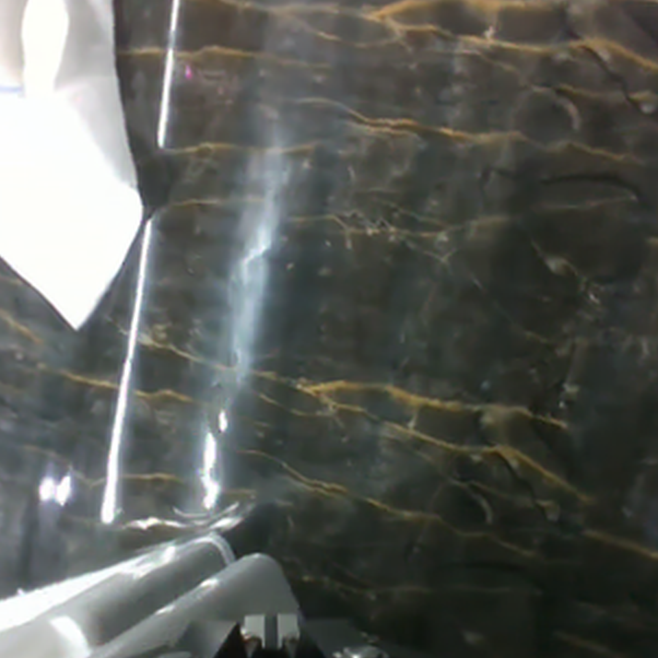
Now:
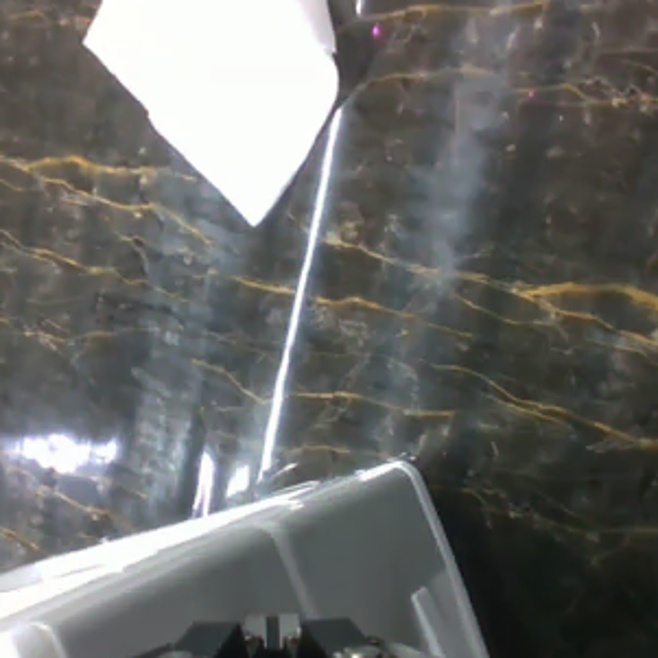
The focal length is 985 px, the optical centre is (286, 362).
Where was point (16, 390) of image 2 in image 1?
out of view
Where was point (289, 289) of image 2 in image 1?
[110, 383]
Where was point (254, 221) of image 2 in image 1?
[76, 323]
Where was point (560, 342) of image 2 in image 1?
[338, 430]
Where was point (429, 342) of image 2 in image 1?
[231, 429]
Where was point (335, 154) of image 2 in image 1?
[145, 266]
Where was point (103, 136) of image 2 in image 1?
out of view
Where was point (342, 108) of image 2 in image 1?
[149, 226]
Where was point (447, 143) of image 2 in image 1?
[238, 260]
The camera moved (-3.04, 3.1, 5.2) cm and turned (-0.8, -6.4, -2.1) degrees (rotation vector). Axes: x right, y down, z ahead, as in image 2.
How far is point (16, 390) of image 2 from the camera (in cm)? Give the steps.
In image 1: out of view, so can't triangulate
Depth by eye ~ 49.1 cm
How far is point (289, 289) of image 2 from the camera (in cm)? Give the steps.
In image 1: (110, 383)
Lens distortion: small
Without the rotation = (110, 383) rotated by (0.8, 6.4, 2.1) degrees = (221, 365)
Disparity in y = 365 - 289 = 76 px
Pixels from centre = 365 - 362 = 3 px
Depth = (focal length * move down - pixels from centre * move ahead) / disparity = (985 * 3.1 - 3 * 5.2) / 76 = (3053.5 - 15.6) / 76 = 3037.9 / 76 = 40.0 cm
